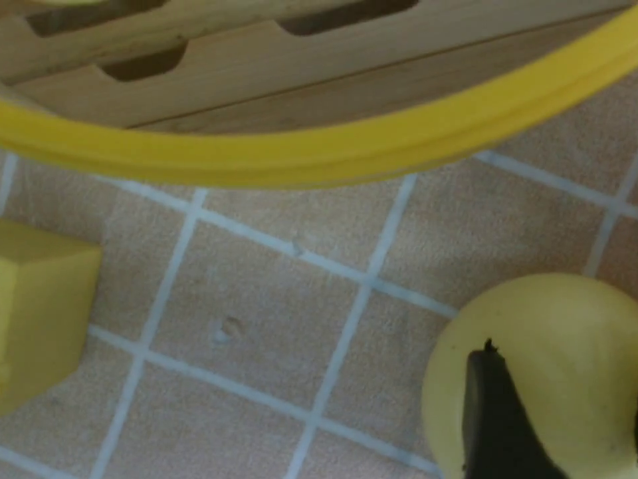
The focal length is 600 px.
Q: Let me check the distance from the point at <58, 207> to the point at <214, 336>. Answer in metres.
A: 0.05
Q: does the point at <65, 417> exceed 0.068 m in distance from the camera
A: yes
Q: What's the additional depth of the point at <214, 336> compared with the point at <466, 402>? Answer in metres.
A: 0.05
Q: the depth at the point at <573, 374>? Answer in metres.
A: 0.11
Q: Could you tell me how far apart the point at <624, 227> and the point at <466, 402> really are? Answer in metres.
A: 0.07
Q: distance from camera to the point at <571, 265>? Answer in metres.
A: 0.14
